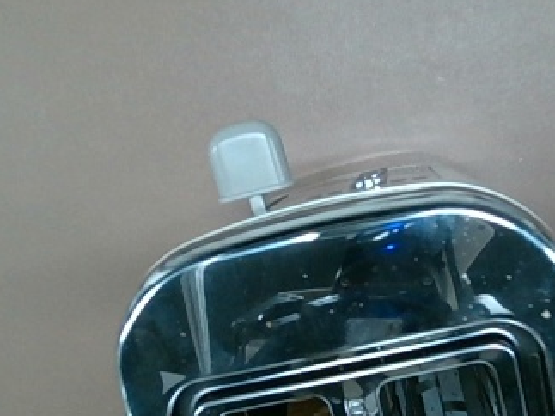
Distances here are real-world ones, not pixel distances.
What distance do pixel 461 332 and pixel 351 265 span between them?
3.8cm

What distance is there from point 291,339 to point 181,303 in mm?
35

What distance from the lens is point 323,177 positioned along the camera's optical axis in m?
0.377

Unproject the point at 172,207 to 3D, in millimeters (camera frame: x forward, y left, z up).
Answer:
(393, 58, -1)

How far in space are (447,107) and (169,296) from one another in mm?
217

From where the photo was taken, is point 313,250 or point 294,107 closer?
point 313,250

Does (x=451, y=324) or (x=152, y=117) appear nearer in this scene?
(x=451, y=324)

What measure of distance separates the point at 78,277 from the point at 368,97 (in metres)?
0.199

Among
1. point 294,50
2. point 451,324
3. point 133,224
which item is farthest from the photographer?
point 133,224

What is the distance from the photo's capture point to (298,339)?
0.647ft

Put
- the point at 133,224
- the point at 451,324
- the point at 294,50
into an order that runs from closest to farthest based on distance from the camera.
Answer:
the point at 451,324 → the point at 294,50 → the point at 133,224

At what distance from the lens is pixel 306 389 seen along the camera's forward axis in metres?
0.199

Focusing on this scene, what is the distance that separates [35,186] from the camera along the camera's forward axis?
0.405 meters

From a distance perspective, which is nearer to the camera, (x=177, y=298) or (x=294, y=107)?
(x=177, y=298)

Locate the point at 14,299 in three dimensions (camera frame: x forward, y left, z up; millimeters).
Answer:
(415, 156, -56)

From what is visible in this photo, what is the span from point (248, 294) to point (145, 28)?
9.07 inches

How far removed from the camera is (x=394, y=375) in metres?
0.195

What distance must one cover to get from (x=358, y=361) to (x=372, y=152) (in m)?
0.194

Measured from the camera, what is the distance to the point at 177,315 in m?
0.203

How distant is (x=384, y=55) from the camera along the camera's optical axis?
1.196 ft

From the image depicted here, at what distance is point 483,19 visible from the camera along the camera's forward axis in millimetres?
354

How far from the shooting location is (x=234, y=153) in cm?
24.8

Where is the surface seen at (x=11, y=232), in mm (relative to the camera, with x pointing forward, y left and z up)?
(411, 154, -16)
